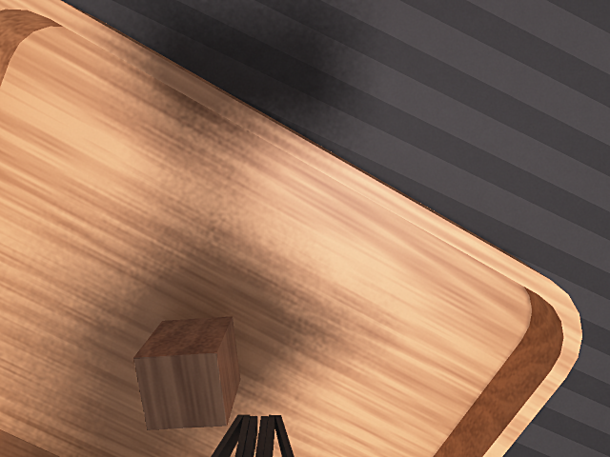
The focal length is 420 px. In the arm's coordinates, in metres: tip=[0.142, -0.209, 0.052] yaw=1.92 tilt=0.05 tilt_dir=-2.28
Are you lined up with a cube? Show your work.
Cube: at (189, 373)
Spot straight below the gripper: (280, 310)
Gap right in the image ≈ -0.028 m
Gap up in the image ≈ -0.011 m
Image right, in the arm's axes = (cos(yaw), sin(yaw)) = (cos(1.92), sin(1.92)) = (-0.342, 0.940)
Image up, in the arm's axes = (-sin(yaw), cos(yaw)) = (-0.940, -0.342)
Move = gap right × image right + gap up × image up = -0.028 × (-0.342, 0.940) + (-0.011) × (-0.940, -0.342) = (0.020, -0.023) m
Goal = tip + move = (0.142, -0.209) + (0.020, -0.023) = (0.162, -0.232) m
Distance to move = √(0.020² + (-0.023)²) = 0.030 m
Lined up (within 0.02 m)? 0.030 ≥ 0.02, so no
